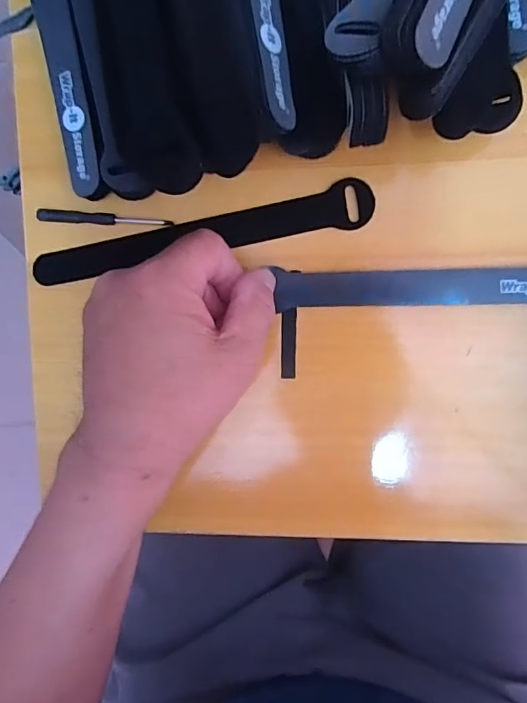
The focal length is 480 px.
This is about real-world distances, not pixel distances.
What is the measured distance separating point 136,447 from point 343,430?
45.9cm

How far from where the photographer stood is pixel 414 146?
10.18 inches

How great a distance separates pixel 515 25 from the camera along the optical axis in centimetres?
23.4

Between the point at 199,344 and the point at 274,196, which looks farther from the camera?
the point at 274,196

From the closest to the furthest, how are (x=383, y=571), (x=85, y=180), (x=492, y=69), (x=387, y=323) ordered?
(x=492, y=69)
(x=85, y=180)
(x=383, y=571)
(x=387, y=323)

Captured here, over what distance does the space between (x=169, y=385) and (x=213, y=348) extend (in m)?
0.026

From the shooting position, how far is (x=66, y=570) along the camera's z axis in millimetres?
219

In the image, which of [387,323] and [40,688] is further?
[387,323]

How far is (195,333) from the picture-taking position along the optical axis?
0.215 metres

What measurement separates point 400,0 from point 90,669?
335 millimetres

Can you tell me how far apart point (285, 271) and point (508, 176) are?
0.129 metres

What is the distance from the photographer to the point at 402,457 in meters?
0.618

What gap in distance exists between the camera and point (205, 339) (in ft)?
0.712

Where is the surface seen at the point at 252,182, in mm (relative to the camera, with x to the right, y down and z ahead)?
(-6, -93, 266)

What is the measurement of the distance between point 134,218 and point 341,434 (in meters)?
0.444

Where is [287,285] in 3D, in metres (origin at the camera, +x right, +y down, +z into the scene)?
(0.013, -0.037, 0.275)

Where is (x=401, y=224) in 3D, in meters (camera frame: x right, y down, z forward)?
(0.076, -0.069, 0.265)

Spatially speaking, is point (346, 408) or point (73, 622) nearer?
point (73, 622)

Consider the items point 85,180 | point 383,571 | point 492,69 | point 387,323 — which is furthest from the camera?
point 387,323

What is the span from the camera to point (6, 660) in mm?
226

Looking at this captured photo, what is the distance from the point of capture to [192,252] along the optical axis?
228mm

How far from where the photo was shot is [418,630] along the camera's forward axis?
0.378 meters

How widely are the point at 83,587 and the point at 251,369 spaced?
126mm
